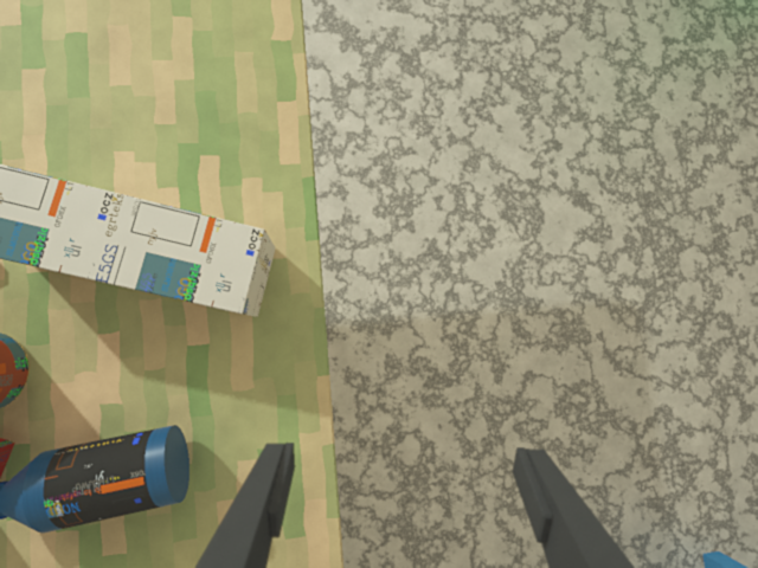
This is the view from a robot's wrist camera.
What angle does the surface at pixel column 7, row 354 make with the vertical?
0°
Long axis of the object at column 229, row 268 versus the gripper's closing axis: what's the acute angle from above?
11°
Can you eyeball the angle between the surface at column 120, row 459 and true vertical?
56°
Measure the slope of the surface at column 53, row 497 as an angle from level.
1°
